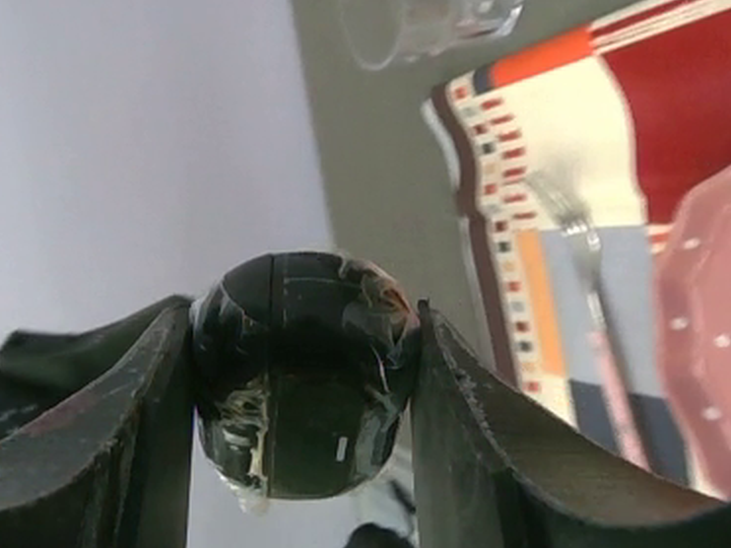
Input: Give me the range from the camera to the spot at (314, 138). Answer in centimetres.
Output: approximately 84.3 centimetres
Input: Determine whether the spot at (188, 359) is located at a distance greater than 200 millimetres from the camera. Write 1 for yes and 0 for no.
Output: 0
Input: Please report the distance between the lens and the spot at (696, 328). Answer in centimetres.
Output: approximately 38.9 centimetres
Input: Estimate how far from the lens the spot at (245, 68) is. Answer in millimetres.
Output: approximately 809 millimetres
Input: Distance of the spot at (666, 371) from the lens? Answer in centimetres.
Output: approximately 40.0 centimetres
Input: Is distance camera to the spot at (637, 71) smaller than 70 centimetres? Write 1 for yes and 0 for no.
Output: 1
